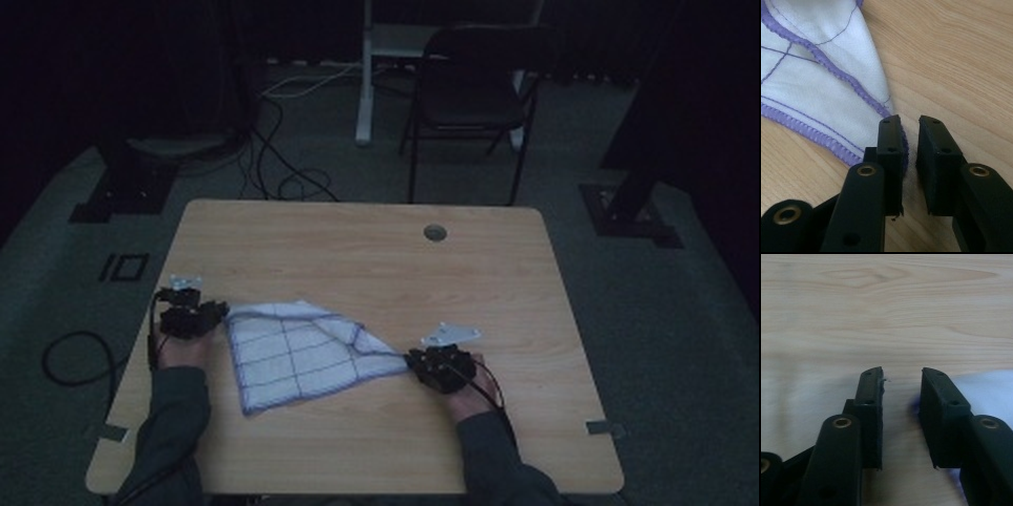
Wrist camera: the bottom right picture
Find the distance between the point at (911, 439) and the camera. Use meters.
0.111 m

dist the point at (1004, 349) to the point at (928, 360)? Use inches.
2.1 in

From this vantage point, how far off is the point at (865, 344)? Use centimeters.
13.1 cm

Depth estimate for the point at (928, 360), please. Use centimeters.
13.3 cm

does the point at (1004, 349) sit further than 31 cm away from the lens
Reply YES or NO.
NO

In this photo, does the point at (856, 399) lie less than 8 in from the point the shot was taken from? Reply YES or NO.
YES

